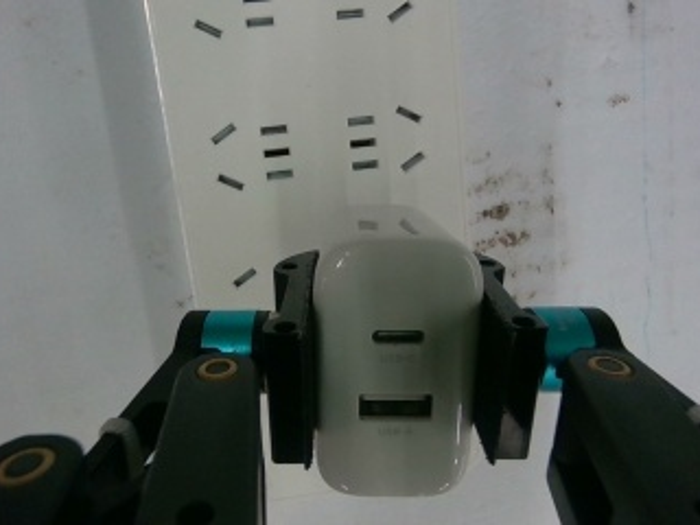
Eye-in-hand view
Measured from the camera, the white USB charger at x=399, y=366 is 8.5 cm away.
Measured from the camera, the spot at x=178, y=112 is 13.2 cm away.
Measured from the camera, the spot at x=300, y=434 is 8.1 cm away.
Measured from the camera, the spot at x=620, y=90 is 17.7 cm away.
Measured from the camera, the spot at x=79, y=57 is 15.1 cm away.
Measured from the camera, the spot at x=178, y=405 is 6.1 cm away.
